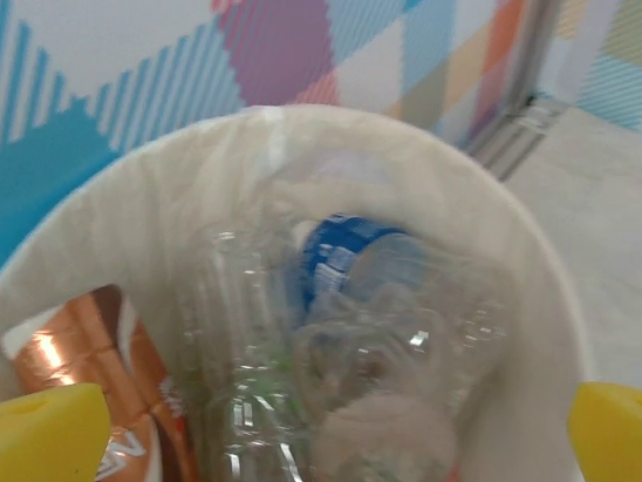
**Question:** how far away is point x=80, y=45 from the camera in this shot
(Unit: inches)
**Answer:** 8.3 in.

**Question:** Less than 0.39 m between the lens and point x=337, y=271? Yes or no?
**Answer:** Yes.

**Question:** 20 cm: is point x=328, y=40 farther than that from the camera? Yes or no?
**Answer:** Yes.

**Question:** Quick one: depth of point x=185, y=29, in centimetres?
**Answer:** 24.5 cm.

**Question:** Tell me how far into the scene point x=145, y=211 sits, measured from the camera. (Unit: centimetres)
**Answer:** 27.5 cm.

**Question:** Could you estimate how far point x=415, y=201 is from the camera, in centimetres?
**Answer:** 27.6 cm.

